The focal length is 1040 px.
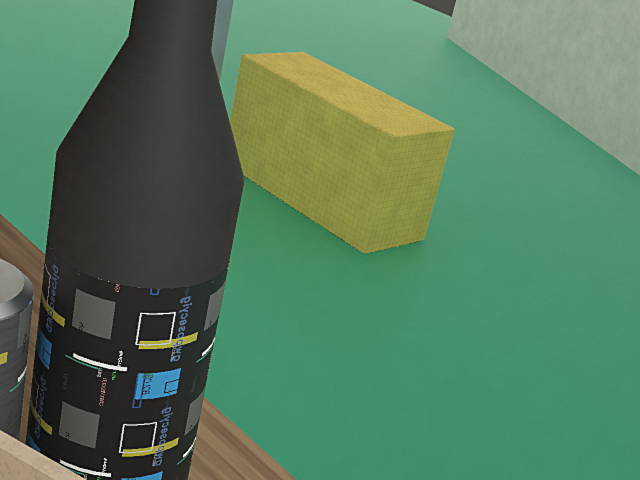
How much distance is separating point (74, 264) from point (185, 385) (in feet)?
0.24

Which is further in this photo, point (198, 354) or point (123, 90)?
point (198, 354)

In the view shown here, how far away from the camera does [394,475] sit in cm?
196.0

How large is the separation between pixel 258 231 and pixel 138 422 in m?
2.37

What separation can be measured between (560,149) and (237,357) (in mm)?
2214

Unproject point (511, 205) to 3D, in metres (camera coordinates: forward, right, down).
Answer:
(3.373, 0.624, -0.112)

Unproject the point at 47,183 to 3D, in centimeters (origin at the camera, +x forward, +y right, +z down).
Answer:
(279.7, -73.6, -15.3)

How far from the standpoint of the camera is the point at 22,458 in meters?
0.34

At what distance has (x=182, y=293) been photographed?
1.347 ft

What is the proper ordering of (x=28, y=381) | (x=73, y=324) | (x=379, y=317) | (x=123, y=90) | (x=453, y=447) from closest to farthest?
(x=123, y=90)
(x=73, y=324)
(x=28, y=381)
(x=453, y=447)
(x=379, y=317)

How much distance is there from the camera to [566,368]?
2.47 metres

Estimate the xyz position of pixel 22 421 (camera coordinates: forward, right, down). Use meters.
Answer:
(0.552, -0.159, 0.097)

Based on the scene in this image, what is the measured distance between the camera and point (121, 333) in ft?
1.35

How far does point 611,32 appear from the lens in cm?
412.8

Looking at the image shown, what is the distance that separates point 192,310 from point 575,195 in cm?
331.0

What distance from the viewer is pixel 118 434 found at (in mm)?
431

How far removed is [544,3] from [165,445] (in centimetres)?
440.2

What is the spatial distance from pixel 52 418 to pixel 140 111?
0.463 ft

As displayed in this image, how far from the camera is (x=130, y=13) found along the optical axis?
4.52m

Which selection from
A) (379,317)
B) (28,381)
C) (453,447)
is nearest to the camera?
(28,381)

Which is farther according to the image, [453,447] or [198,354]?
[453,447]

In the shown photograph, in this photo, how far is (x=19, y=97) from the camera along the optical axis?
3.33 meters

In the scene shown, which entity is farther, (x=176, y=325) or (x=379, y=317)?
(x=379, y=317)
